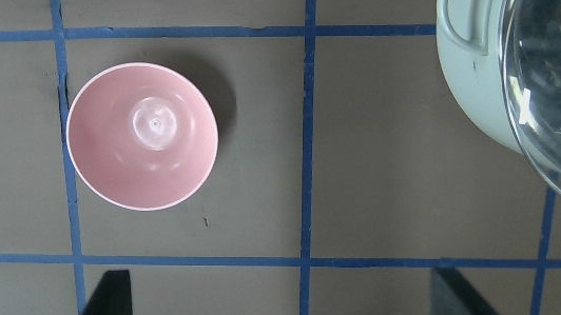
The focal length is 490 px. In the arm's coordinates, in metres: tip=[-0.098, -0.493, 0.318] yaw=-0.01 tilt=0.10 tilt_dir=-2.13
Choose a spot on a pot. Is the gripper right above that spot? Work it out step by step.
Pot: pixel (504, 37)
Spot straight below the gripper: (269, 100)
Offset right in the picture ≈ 0.158 m
Offset up in the picture ≈ 0.068 m
Picture right, in the arm's axes = (cos(yaw), sin(yaw)) = (cos(-0.01), sin(-0.01)) = (1.000, -0.010)
Picture up, in the arm's axes = (-sin(yaw), cos(yaw)) = (0.010, 1.000)
Move = offset right × picture right + offset up × picture up = 0.158 × (1.000, -0.010) + 0.068 × (0.010, 1.000) = (0.159, 0.066) m
Target = tip + move = (-0.098, -0.493) + (0.159, 0.066) = (0.061, -0.427) m
Distance to move = √(0.159² + 0.066²) = 0.172 m
Lined up (within 0.02 m)? 0.172 ≥ 0.02, so no
